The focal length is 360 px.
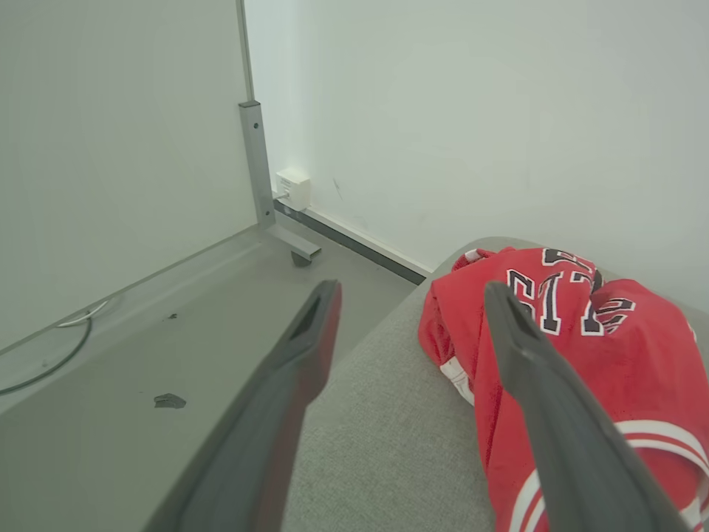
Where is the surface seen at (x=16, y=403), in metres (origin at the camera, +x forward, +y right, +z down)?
(0.668, -0.597, 0.243)

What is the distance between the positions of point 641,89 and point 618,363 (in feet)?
1.61

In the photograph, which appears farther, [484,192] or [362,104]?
[362,104]

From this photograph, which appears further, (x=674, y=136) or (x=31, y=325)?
(x=31, y=325)

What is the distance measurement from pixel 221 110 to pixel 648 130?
800 mm

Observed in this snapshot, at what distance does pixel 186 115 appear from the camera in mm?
763

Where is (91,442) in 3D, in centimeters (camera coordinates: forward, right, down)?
(61.1, -43.0, 29.0)

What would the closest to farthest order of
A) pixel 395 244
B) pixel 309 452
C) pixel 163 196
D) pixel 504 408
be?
pixel 504 408 < pixel 309 452 < pixel 163 196 < pixel 395 244

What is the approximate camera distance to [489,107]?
24.83 inches

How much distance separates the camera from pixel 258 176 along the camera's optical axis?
0.93 meters

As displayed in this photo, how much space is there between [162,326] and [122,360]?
0.10 metres

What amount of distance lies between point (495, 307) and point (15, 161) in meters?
0.77

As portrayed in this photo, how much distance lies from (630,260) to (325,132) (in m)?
0.73

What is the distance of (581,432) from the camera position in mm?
57

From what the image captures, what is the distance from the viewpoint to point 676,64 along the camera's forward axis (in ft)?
1.42

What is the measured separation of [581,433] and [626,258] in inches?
26.75

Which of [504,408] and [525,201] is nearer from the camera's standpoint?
[504,408]

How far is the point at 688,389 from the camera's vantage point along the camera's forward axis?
183 millimetres

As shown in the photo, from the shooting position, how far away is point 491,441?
0.21 meters

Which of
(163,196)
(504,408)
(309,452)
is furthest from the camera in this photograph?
(163,196)

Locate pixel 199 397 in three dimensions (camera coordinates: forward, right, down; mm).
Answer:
(680, -282, 242)

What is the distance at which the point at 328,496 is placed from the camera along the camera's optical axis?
24.7cm

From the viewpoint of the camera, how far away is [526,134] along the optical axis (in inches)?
23.78
